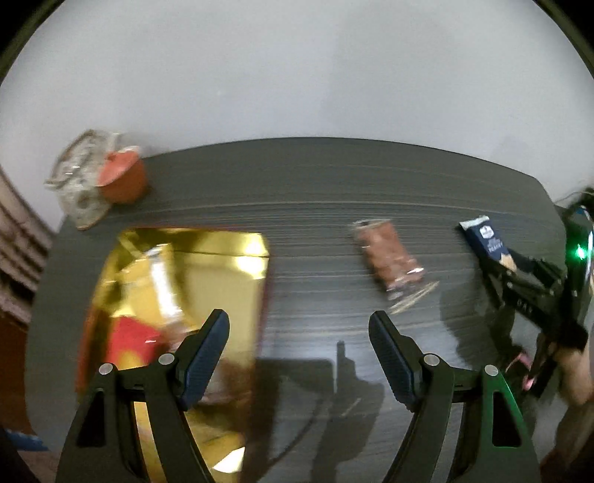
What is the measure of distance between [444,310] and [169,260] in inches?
11.04

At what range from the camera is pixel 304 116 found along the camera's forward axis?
31.7cm

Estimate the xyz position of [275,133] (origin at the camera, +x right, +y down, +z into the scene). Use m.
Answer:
(-0.036, -0.194, 0.342)

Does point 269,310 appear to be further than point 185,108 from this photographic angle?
No

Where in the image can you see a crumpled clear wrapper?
[74, 182]

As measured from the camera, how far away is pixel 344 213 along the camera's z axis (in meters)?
0.26

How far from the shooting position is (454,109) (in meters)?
0.27

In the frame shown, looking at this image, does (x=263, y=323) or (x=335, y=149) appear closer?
(x=263, y=323)

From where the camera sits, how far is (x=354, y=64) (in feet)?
0.78

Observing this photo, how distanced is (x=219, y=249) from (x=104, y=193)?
0.23m

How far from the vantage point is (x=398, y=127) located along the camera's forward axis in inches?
12.67

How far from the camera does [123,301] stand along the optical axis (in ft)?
0.62

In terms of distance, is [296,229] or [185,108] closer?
[296,229]

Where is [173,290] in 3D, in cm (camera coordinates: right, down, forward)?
(-11.4, 3.6, 18.7)

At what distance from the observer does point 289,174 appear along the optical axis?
29.7cm

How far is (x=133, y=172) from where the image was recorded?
0.24m

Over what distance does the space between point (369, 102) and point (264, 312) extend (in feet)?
1.08

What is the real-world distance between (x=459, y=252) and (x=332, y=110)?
273mm
